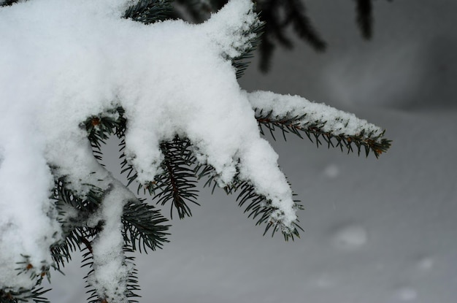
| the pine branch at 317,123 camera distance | 582 mm |
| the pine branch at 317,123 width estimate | 38 mm |
